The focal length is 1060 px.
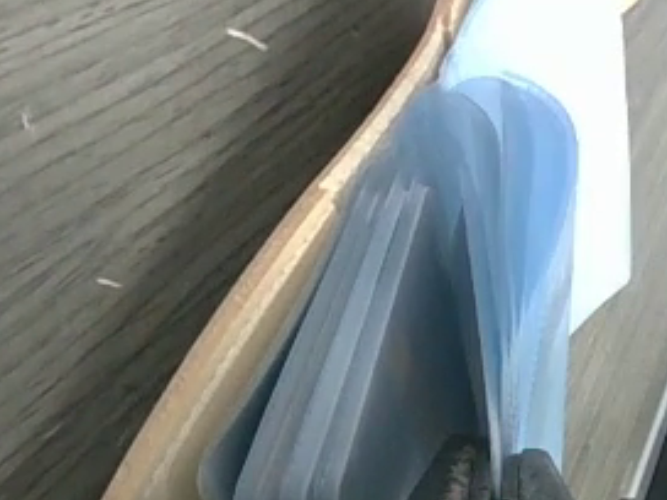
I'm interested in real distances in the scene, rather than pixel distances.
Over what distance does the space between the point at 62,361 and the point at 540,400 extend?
0.061 meters

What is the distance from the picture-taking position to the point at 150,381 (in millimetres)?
142

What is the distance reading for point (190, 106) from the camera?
0.504 feet

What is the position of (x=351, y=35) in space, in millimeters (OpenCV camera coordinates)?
(4, -38, 193)

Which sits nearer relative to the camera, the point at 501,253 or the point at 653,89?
the point at 501,253

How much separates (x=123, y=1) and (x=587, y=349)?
190 millimetres

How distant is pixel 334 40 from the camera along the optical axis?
18.7cm

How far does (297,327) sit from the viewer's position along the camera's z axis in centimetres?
14.5

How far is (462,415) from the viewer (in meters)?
0.148

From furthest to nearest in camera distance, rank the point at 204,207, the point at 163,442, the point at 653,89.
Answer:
the point at 653,89 > the point at 204,207 > the point at 163,442

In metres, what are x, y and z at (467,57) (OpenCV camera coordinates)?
(0.024, -0.033, 0.185)

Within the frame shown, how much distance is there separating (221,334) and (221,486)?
2.0 cm

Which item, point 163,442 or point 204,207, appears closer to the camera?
point 163,442

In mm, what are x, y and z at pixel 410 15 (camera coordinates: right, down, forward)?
(16, -46, 214)

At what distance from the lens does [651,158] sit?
0.370 meters

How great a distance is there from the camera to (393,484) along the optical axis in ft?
0.439

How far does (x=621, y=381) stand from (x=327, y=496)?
219 mm

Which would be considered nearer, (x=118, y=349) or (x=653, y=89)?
(x=118, y=349)

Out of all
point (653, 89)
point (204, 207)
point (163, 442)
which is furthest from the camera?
point (653, 89)

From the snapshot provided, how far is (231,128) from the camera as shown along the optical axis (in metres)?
0.161

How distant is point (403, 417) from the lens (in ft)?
0.450
